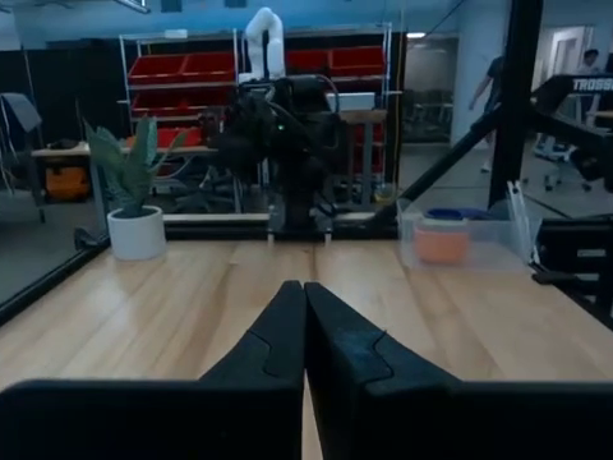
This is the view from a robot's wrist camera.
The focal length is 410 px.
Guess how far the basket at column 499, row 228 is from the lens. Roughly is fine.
2 ft.
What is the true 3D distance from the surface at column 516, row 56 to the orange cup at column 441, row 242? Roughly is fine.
1 ft.
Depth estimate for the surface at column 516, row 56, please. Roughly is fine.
2 ft.
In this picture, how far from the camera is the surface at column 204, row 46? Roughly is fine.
12 ft.
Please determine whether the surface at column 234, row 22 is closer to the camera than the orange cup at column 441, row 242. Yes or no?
No.
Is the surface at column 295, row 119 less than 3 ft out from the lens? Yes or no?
Yes.
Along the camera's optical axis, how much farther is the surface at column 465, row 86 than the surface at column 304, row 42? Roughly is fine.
3 ft.
